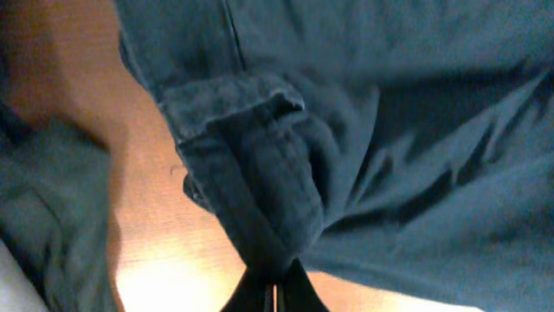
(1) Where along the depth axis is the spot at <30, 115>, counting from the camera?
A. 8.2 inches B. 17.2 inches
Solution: A.
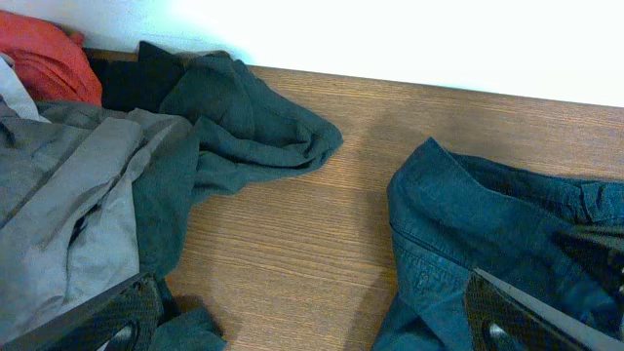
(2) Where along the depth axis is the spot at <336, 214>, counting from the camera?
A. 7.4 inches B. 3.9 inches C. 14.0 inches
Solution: C.
